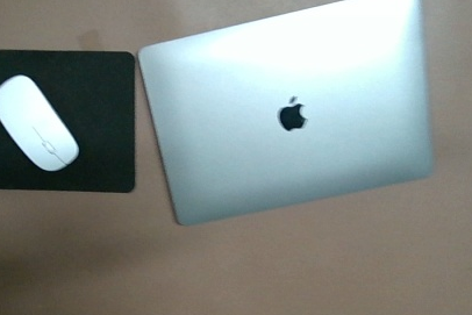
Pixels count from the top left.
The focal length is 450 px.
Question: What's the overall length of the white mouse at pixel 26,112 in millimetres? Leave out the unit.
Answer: 112

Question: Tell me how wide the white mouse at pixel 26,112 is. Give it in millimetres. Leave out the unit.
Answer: 55

